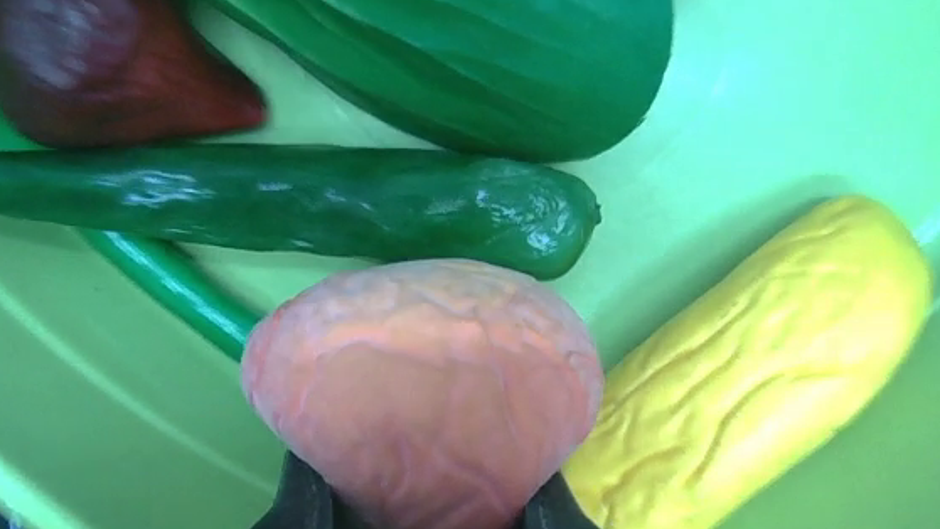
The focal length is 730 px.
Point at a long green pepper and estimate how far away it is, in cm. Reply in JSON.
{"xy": [241, 196], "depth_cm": 18.2}
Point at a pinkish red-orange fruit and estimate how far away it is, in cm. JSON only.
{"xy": [425, 383], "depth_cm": 10.6}
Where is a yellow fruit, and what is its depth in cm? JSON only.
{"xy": [745, 383], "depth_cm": 17.2}
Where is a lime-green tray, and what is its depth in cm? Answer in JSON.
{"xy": [812, 112], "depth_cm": 19.1}
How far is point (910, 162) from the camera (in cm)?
19.3
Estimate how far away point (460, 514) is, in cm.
10.8
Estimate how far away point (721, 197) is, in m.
0.198
